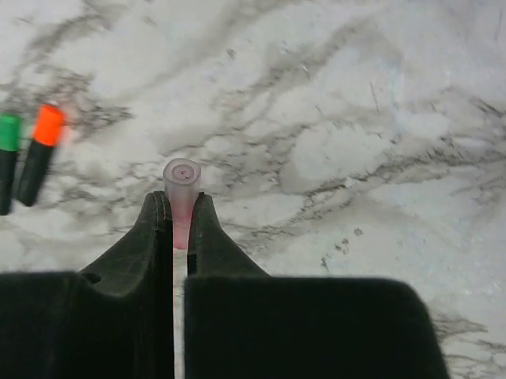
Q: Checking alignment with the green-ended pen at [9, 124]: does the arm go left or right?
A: left
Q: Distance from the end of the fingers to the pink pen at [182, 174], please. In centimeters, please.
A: 2.0 cm
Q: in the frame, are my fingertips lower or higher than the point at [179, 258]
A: higher
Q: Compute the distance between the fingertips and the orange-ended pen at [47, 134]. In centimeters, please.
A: 26.5 cm
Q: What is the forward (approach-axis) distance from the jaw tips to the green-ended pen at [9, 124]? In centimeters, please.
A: 19.3 cm
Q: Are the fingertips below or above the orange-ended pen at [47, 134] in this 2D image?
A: below
